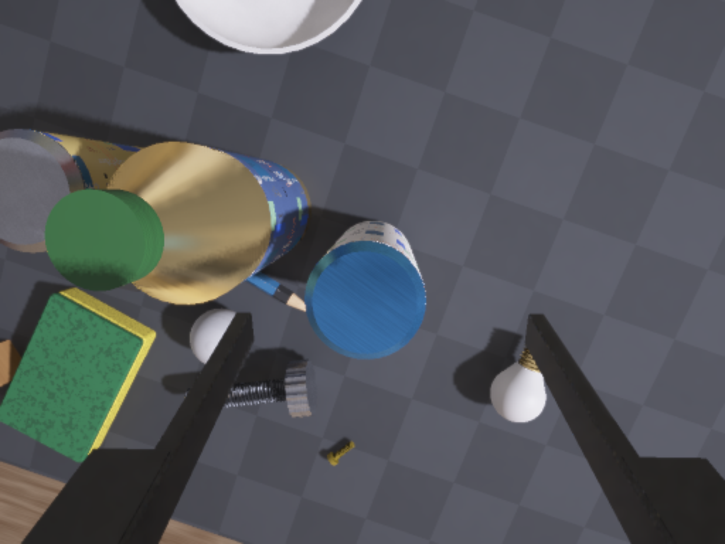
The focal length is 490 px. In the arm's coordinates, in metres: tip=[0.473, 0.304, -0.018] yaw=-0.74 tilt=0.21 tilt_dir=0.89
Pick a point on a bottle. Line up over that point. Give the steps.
Bottle: pixel (186, 223)
Where the gripper would land: (387, 285)
Gap right in the image ≈ -0.070 m
Gap up in the image ≈ 0.029 m
Image right, in the arm's axes = (cos(yaw), sin(yaw)) = (cos(-0.74), sin(-0.74)) = (0.738, -0.674)
Image up, in the arm's axes = (-sin(yaw), cos(yaw)) = (0.674, 0.738)
Move = gap right · image right + gap up · image up = -0.070 · (0.738, -0.674) + 0.029 · (0.674, 0.738) = (-0.032, 0.069) m
Target = tip + move = (0.473, 0.304) + (-0.032, 0.069) = (0.441, 0.373) m
Length of the move = √((-0.032)² + 0.069²) = 0.076 m
Lined up to begin with (within 0.02 m)? 0.076 ≥ 0.02, so no
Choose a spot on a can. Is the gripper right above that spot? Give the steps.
Can: pixel (366, 292)
Where the gripper would land: (387, 285)
Gap right in the image ≈ -0.009 m
Gap up in the image ≈ -0.003 m
Image right, in the arm's axes = (cos(yaw), sin(yaw)) = (cos(-0.74), sin(-0.74)) = (0.738, -0.674)
Image up, in the arm's axes = (-sin(yaw), cos(yaw)) = (0.674, 0.738)
Move = gap right · image right + gap up · image up = -0.009 · (0.738, -0.674) + (-0.003) · (0.674, 0.738) = (-0.009, 0.004) m
Target = tip + move = (0.473, 0.304) + (-0.009, 0.004) = (0.464, 0.308) m
Length of the move = √((-0.009)² + 0.004²) = 0.010 m
Lined up (within 0.02 m)? 0.010 < 0.02, so yes
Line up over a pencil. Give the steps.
Pencil: pixel (276, 291)
Where the gripper would land: (387, 285)
Gap right in the image ≈ -0.076 m
Gap up in the image ≈ -0.029 m
Image right, in the arm's axes = (cos(yaw), sin(yaw)) = (cos(-0.74), sin(-0.74)) = (0.738, -0.674)
Image up, in the arm's axes = (-sin(yaw), cos(yaw)) = (0.674, 0.738)
Move = gap right · image right + gap up · image up = -0.076 · (0.738, -0.674) + (-0.029) · (0.674, 0.738) = (-0.076, 0.030) m
Target = tip + move = (0.473, 0.304) + (-0.076, 0.030) = (0.397, 0.334) m
Length of the move = √((-0.076)² + 0.030²) = 0.082 m
Lined up to begin with (within 0.02 m)? 0.082 ≥ 0.02, so no
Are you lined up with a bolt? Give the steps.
Bolt: pixel (290, 390)
Where the gripper would land: (387, 285)
Gap right in the image ≈ -0.064 m
Gap up in the image ≈ -0.091 m
Image right, in the arm's axes = (cos(yaw), sin(yaw)) = (cos(-0.74), sin(-0.74)) = (0.738, -0.674)
Image up, in the arm's axes = (-sin(yaw), cos(yaw)) = (0.674, 0.738)
Move = gap right · image right + gap up · image up = -0.064 · (0.738, -0.674) + (-0.091) · (0.674, 0.738) = (-0.109, -0.024) m
Target = tip + move = (0.473, 0.304) + (-0.109, -0.024) = (0.364, 0.280) m
Length of the move = √((-0.109)² + (-0.024)²) = 0.112 m
Lined up (within 0.02 m)? 0.112 ≥ 0.02, so no
